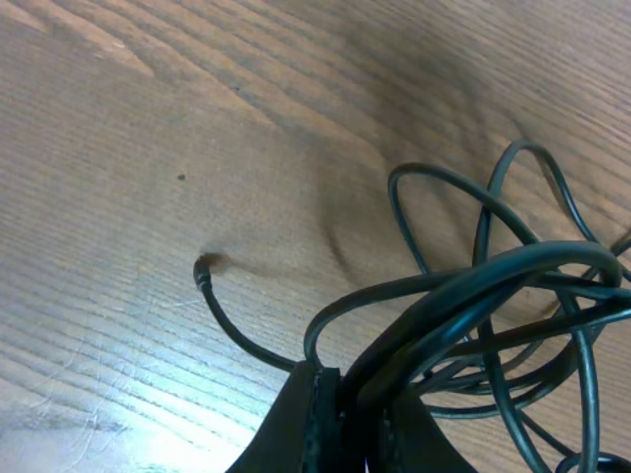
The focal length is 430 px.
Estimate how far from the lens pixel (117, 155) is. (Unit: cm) Roughly 24.2 centimetres
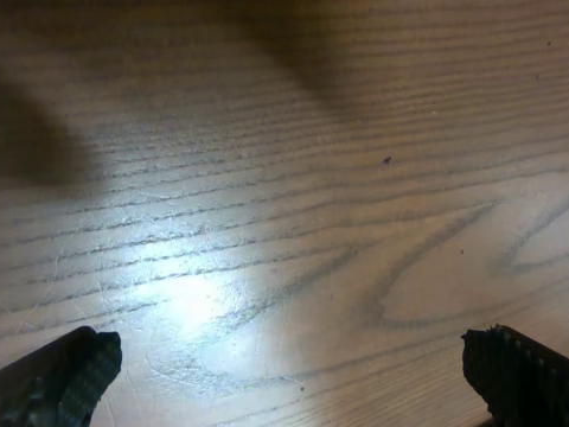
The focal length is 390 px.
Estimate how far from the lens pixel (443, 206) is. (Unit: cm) Roughly 19.3 centimetres
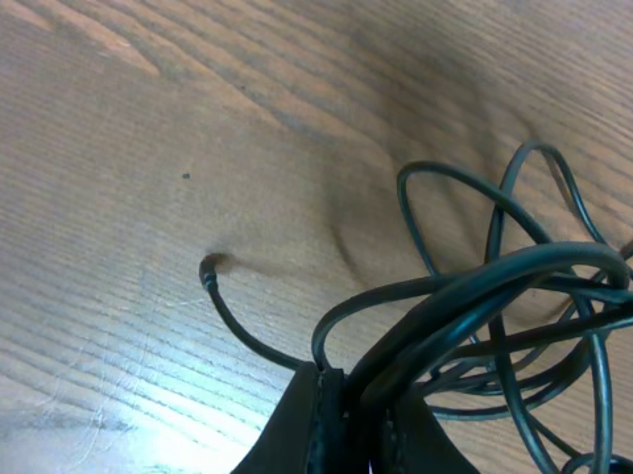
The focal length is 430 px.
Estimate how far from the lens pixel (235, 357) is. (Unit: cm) Roughly 23.8 centimetres
